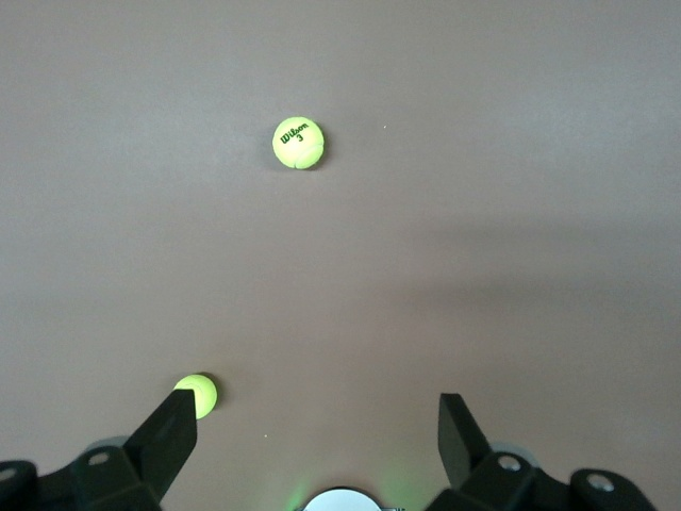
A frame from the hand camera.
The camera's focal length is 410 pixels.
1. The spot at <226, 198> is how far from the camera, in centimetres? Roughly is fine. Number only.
62
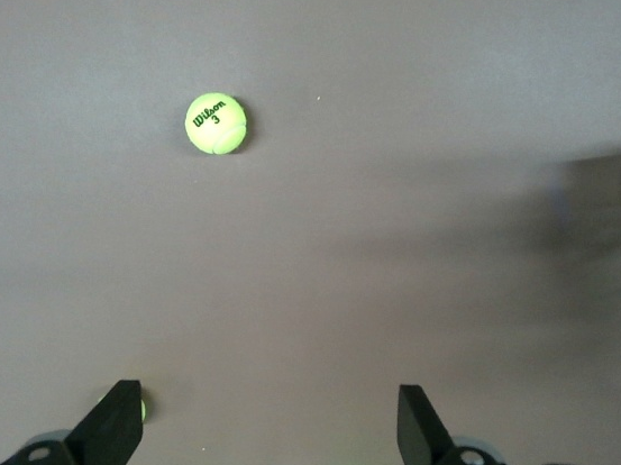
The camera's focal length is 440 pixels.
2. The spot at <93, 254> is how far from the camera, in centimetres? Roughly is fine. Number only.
57
